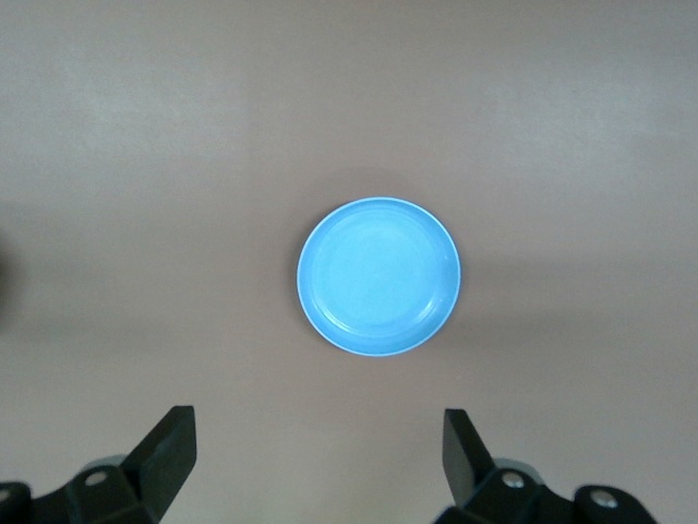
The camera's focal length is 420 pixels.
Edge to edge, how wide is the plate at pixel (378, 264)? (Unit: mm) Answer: 200
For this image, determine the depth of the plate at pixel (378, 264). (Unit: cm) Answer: 52.8
